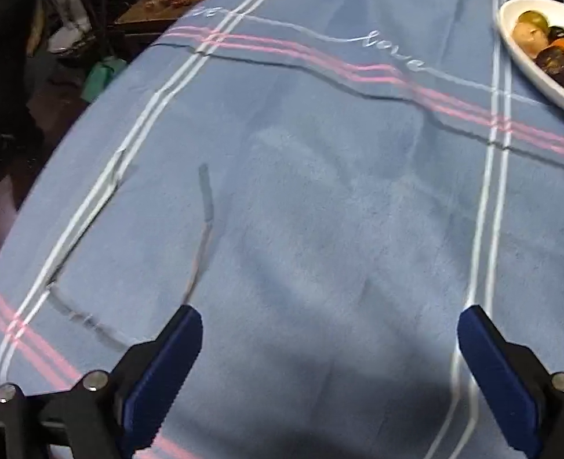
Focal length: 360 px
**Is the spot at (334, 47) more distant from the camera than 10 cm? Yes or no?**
yes

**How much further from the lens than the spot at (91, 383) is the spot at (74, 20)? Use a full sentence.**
Depth-wise, the spot at (74, 20) exceeds the spot at (91, 383) by 144.6 cm.

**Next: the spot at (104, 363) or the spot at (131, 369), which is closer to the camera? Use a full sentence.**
Depth-wise, of the spot at (104, 363) and the spot at (131, 369), the nearer is the spot at (131, 369).

